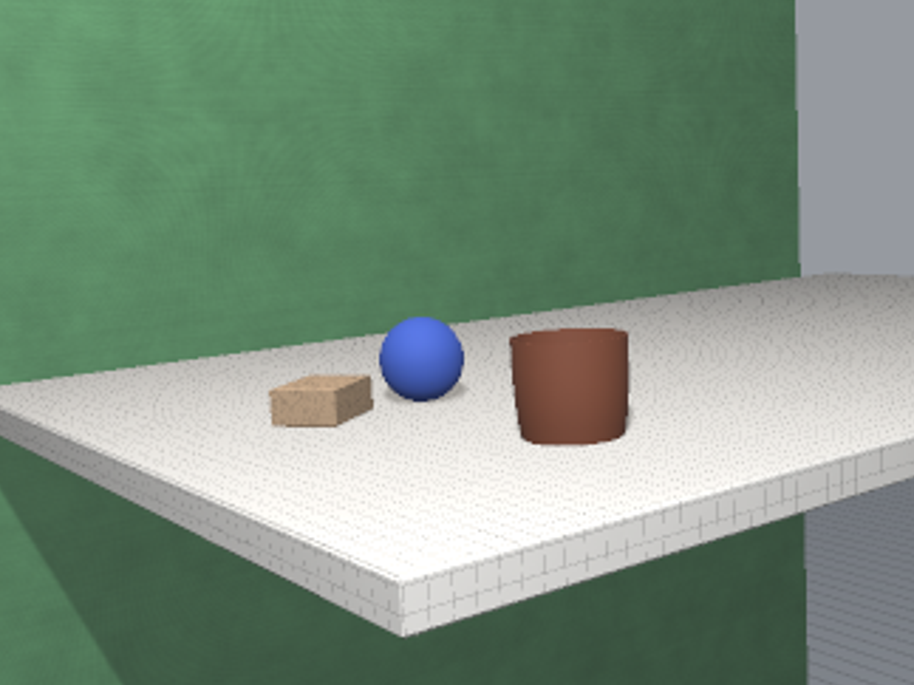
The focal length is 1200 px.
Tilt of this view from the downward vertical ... 83 deg
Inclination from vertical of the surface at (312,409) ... 0 deg
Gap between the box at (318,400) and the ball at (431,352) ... 1.2 cm
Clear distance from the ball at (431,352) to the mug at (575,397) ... 8.9 cm
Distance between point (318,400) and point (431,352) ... 10.4 cm
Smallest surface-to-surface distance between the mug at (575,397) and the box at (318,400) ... 13.2 cm
